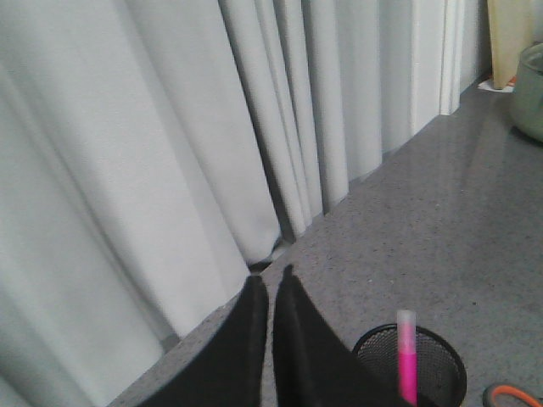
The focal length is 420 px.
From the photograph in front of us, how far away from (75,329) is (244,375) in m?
0.398

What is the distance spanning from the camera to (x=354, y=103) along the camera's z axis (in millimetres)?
732

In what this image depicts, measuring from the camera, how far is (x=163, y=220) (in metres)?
0.440

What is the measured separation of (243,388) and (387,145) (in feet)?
2.688

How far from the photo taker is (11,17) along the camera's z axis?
1.009ft

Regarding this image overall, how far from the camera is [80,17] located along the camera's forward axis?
0.322 meters

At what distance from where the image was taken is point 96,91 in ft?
1.153

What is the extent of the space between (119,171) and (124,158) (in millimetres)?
14

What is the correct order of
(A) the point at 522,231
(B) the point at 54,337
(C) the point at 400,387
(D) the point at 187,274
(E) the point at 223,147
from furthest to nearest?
(A) the point at 522,231 → (E) the point at 223,147 → (D) the point at 187,274 → (B) the point at 54,337 → (C) the point at 400,387

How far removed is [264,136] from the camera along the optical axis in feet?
1.836

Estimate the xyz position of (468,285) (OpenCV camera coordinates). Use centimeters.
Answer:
(24.3, 12.2, 52.0)

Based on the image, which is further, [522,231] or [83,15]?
[522,231]

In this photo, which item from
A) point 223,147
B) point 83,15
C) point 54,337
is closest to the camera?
point 83,15

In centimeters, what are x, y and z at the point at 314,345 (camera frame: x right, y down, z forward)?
(0.8, 2.9, 7.8)

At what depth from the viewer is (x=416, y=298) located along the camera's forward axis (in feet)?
1.692

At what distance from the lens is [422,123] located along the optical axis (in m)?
0.891

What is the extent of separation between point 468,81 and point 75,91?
0.930 meters

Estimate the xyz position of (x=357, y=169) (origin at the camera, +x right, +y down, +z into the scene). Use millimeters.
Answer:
(162, -33, 794)

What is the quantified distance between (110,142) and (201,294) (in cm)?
23.1

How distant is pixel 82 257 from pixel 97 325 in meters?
0.077

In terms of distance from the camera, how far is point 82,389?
1.455ft

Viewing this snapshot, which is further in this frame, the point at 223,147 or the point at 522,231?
the point at 522,231
